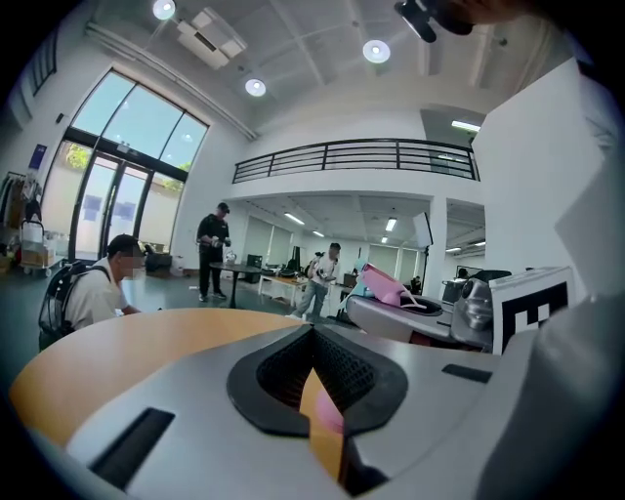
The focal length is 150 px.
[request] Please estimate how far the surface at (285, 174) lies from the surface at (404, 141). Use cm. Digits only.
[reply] 229.6
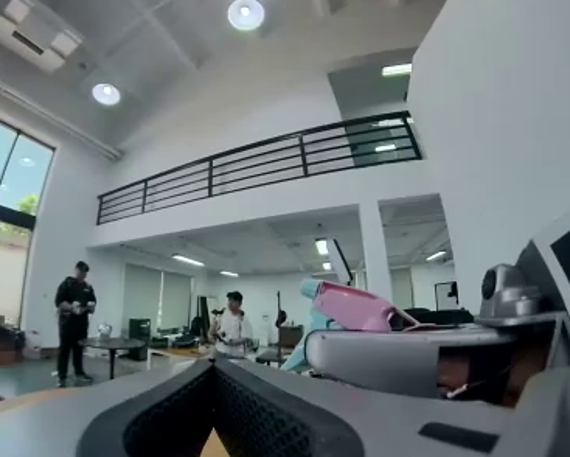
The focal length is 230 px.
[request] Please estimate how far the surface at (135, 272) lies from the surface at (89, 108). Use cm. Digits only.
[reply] 384.5
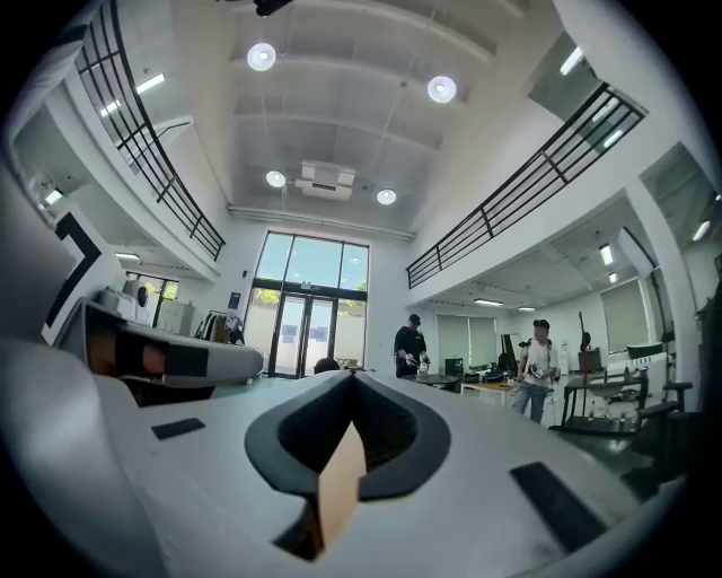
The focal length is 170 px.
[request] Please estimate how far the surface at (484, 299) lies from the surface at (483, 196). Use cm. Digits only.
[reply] 225.8
